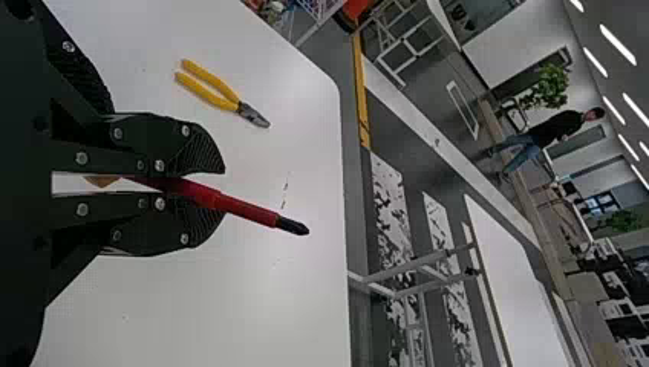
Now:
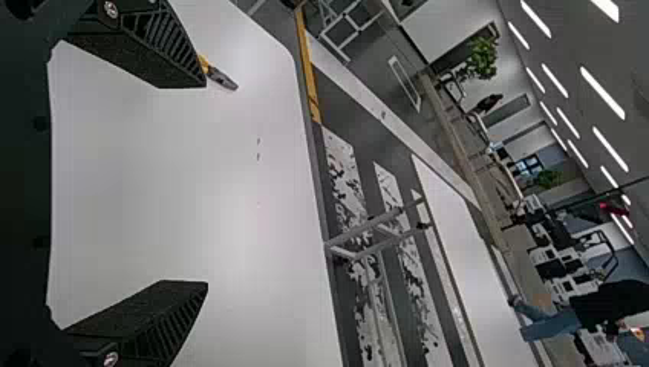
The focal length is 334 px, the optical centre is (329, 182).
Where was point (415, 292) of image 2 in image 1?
[460, 340]
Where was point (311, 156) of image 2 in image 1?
[356, 183]
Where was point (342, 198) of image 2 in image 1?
[385, 229]
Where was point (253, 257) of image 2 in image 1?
[260, 331]
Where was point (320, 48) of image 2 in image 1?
[376, 72]
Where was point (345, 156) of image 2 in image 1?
[392, 185]
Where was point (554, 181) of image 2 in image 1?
[633, 224]
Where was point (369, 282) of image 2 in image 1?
[408, 325]
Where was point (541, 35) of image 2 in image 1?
[623, 62]
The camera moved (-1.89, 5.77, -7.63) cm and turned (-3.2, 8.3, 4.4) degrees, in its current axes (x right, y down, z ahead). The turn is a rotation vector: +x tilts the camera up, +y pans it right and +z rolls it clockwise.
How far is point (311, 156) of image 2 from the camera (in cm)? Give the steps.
In image 1: (356, 183)
Lens distortion: small
With the camera's turn undone = (356, 183) rotated by (3.2, -8.3, -4.4) degrees = (307, 164)
Parallax in y = 164 - 156 = 8 px, too small to triangulate
Estimated depth: about 224.5 cm
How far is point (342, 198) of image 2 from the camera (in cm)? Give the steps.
In image 1: (385, 229)
Lens distortion: small
With the camera's turn undone = (385, 229) rotated by (3.2, -8.3, -4.4) degrees = (339, 207)
Parallax in y = 207 - 198 = 9 px, too small to triangulate
Estimated depth: about 230.5 cm
